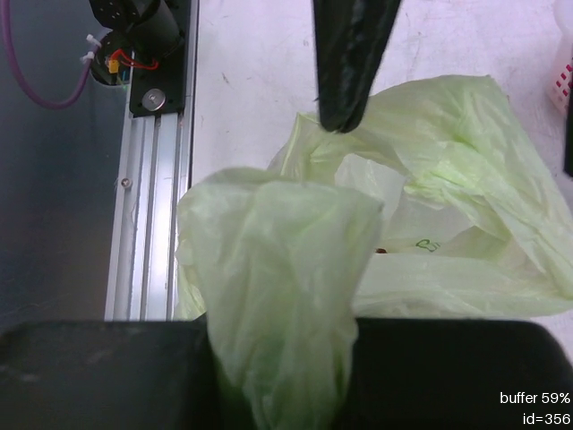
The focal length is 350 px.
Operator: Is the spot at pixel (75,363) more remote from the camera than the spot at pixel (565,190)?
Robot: Nope.
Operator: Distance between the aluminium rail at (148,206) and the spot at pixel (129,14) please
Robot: 0.203 m.
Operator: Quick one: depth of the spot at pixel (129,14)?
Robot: 0.364 m.
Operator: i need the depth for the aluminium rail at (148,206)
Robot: 0.401 m.
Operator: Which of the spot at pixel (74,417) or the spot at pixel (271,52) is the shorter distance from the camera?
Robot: The spot at pixel (74,417).
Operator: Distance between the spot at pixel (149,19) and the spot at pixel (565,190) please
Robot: 0.462 m.
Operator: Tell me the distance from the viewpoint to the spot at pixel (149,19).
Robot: 0.383 m.
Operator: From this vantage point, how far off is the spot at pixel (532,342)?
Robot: 0.032 m.
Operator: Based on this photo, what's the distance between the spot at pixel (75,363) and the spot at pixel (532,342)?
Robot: 0.041 m.
